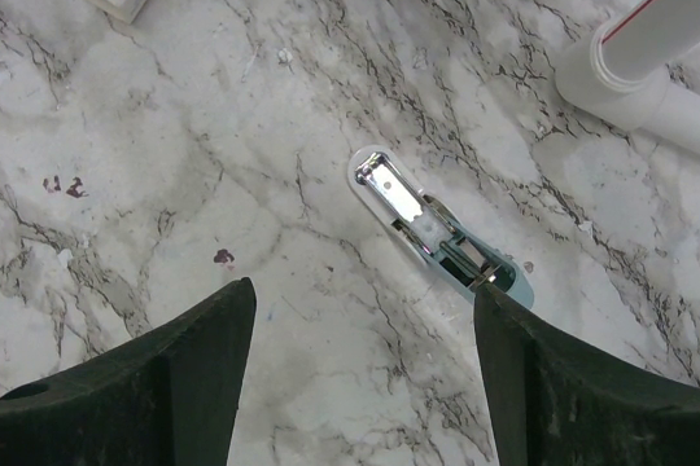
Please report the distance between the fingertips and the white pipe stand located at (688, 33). About 143 mm
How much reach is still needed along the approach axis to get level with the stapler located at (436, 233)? About 73 mm
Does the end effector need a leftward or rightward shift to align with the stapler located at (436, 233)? Right
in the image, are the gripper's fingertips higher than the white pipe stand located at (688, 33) No
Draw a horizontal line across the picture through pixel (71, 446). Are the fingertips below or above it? Above
